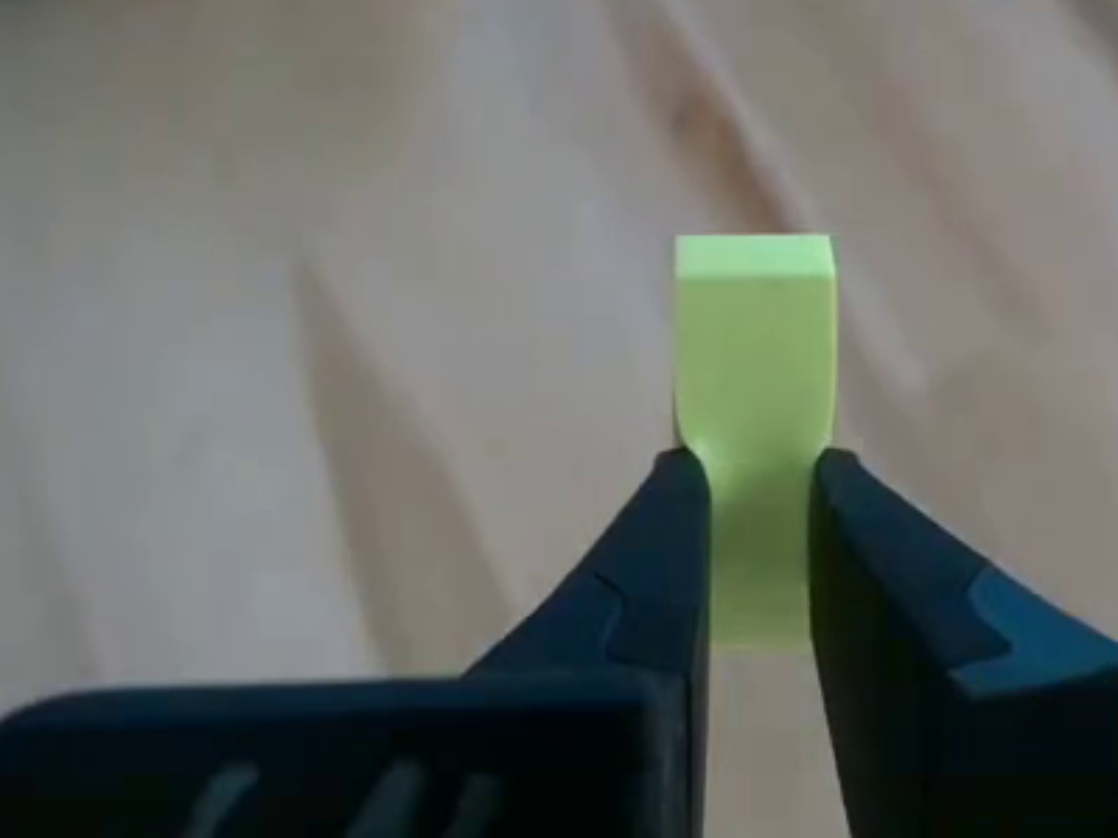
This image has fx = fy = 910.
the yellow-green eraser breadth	0.6 inches.
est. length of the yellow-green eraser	1.8 inches.
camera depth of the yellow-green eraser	3.8 inches.
